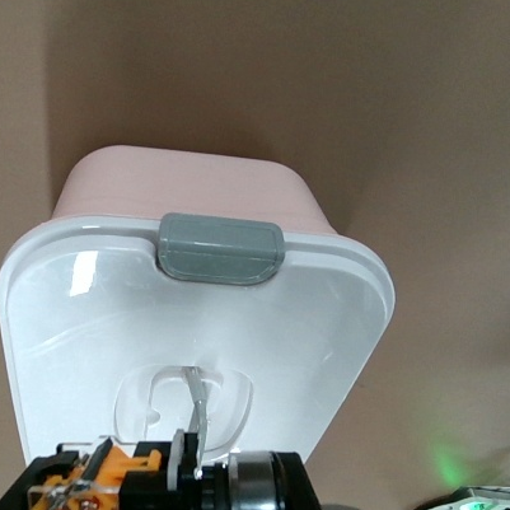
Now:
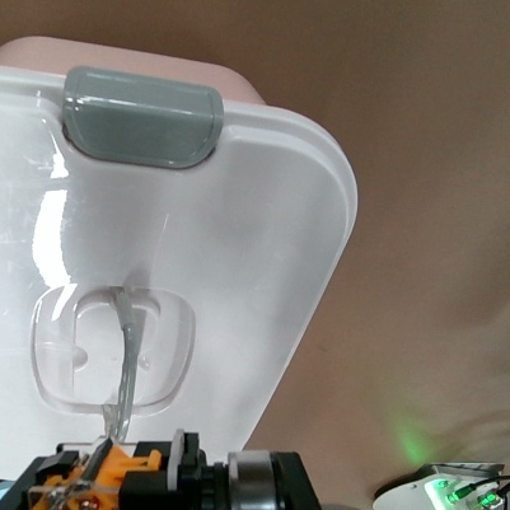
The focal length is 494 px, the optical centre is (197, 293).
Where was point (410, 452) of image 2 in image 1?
[446, 475]
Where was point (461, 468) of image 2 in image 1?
[497, 492]
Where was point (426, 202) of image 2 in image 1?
[461, 261]
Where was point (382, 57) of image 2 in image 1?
[419, 145]
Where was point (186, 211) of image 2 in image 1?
[250, 314]
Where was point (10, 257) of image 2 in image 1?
[105, 347]
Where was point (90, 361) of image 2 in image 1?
[162, 420]
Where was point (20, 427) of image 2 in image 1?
hidden
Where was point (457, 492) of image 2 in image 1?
out of view
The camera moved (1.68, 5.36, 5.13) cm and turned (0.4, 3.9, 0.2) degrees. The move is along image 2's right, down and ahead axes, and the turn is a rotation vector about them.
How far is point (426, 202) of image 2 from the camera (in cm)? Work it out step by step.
Same point in image 1: (461, 261)
Lens distortion: small
Corrected for the turn = (461, 261) rotated by (-0.4, -3.9, -0.2) degrees = (419, 265)
Parallax in y = 265 - 202 = 63 px
Pixels from centre = 265 - 293 = -28 px
Depth = (focal length × move down - pixels from centre × move ahead) / parallax = (494 × 5.36 - (-28) × 5.13) / 63 = (2647.84 - (-143.64)) / 63 = 2791.48 / 63 = 44.3 cm
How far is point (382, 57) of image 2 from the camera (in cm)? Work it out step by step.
Same point in image 1: (419, 145)
Lens distortion: small
Corrected for the turn = (419, 145) rotated by (-0.4, -3.9, -0.2) degrees = (379, 152)
Parallax in y = 152 - 57 = 95 px
Pixels from centre = 152 - 293 = -141 px
Depth = (focal length × move down - pixels from centre × move ahead) / parallax = (494 × 5.36 - (-141) × 5.13) / 95 = (2647.84 - (-723.33)) / 95 = 3371.17 / 95 = 35.5 cm
